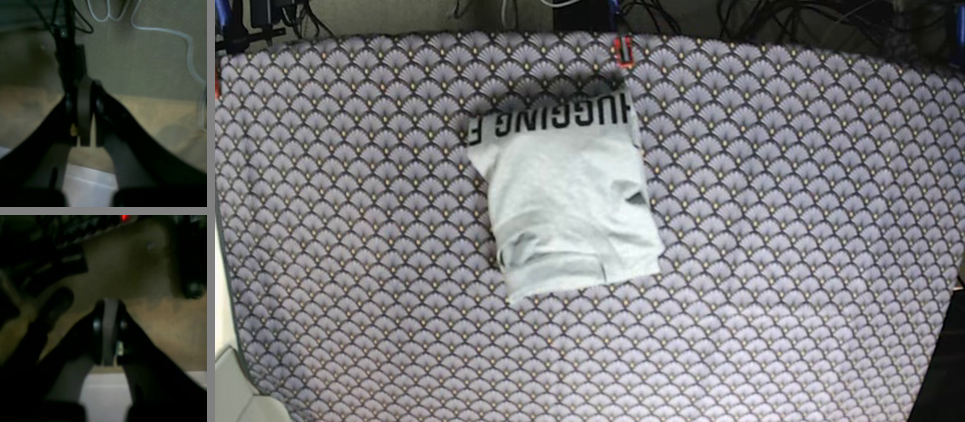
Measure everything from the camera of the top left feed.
Say the depth of the point at [188, 168]. 2.2 inches.
Estimate the distance from the camera to the point at [180, 164]. 2.2 inches.
What's the as-the-crow-flies distance from the point at [152, 165] to the point at [188, 168]? 0.5 inches.
What's the depth to the point at [152, 165]? 2.2 inches.
What's the camera's distance to the point at [181, 168]? 2.2 inches.
